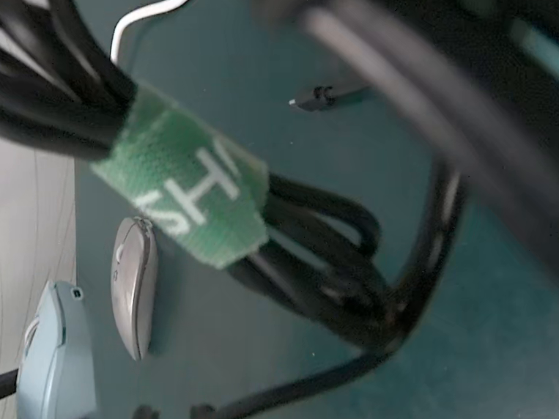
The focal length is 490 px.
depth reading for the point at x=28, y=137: 6.0cm.
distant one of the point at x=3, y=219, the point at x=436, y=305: The point at x=3, y=219.
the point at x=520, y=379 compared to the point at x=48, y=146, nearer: The point at x=48, y=146.
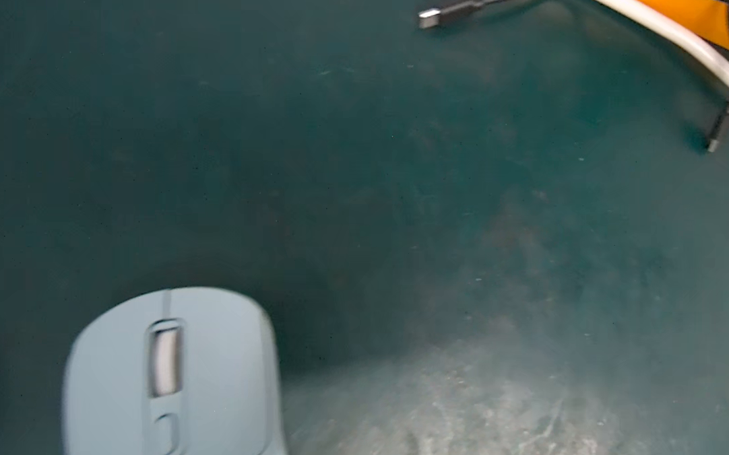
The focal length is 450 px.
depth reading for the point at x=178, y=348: 14.7cm.
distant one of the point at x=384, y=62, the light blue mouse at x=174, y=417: The point at x=384, y=62.
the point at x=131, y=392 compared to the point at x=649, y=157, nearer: The point at x=131, y=392.
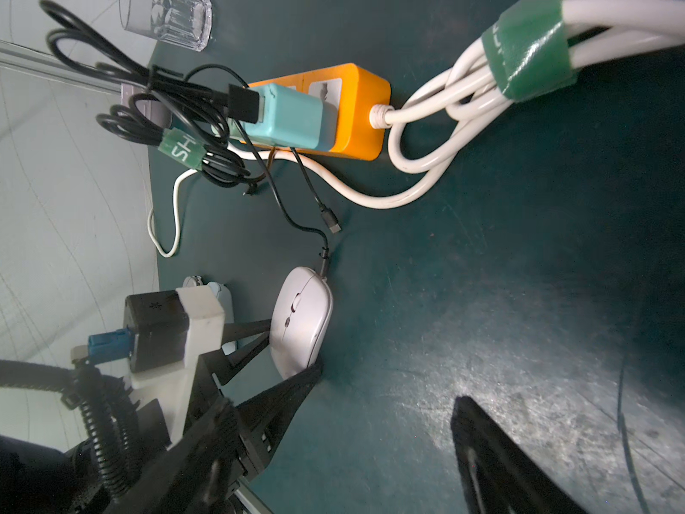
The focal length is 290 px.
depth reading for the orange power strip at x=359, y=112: 17.7cm.
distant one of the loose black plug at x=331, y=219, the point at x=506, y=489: The loose black plug at x=331, y=219.
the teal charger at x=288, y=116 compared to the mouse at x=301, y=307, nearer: The teal charger.
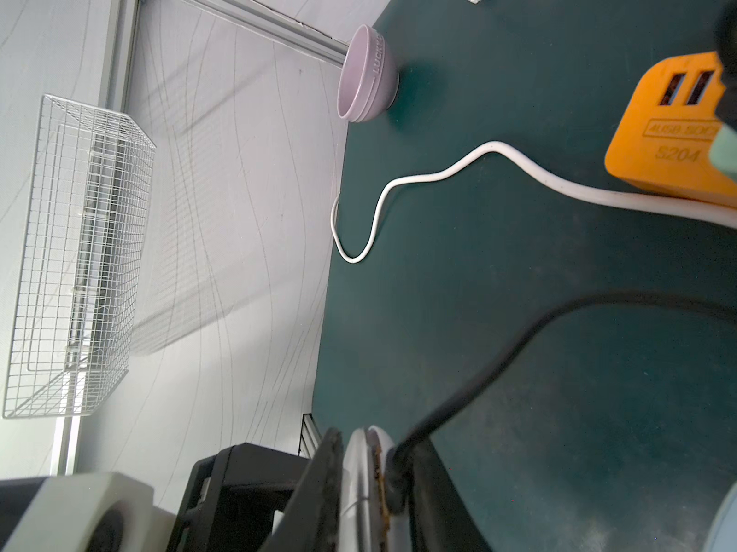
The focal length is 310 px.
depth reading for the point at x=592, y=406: 17.7cm.
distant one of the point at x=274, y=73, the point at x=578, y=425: The point at x=274, y=73.
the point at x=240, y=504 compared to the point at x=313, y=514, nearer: The point at x=313, y=514.
